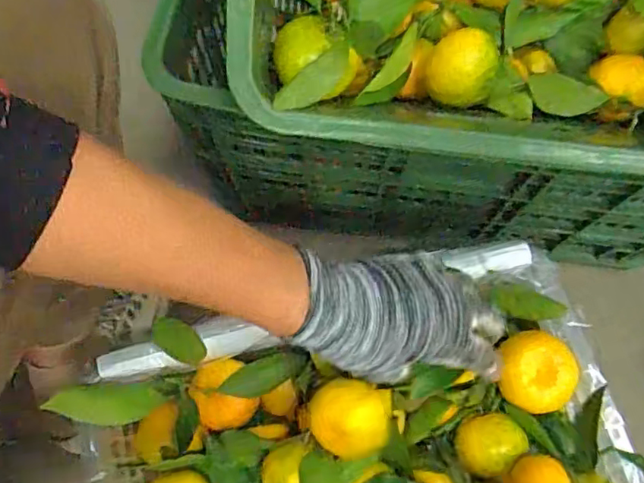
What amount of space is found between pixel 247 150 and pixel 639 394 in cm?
50.9

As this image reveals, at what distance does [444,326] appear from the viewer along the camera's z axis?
1.209 feet

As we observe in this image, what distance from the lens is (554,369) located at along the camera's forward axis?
461 mm

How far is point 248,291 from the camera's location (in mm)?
314

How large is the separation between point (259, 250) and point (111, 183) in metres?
0.087

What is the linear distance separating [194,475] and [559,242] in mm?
436

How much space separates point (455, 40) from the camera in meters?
0.437

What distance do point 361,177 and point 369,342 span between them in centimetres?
23.0

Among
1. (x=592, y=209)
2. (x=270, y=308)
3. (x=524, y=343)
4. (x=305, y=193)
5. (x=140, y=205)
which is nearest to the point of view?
(x=140, y=205)

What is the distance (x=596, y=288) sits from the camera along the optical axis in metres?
0.676

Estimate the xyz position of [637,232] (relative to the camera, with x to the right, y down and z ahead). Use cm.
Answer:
(31.5, -0.9, 57.7)

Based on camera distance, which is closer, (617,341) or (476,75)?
(476,75)

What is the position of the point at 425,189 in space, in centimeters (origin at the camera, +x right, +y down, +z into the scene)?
(9.8, -4.9, 54.9)

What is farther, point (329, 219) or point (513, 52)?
point (329, 219)

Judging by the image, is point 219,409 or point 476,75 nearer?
point 476,75

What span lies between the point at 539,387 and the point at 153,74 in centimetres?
38.5

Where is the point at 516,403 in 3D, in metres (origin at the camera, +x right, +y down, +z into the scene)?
(0.157, 0.130, 0.465)

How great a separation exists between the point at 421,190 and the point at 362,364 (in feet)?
0.787

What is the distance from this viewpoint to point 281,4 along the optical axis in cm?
43.6

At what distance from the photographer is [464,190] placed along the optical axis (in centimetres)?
53.5

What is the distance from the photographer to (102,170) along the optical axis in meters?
0.276

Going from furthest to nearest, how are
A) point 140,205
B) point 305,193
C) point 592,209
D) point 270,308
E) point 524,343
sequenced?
point 305,193 > point 592,209 > point 524,343 > point 270,308 > point 140,205

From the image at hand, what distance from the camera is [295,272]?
1.097ft
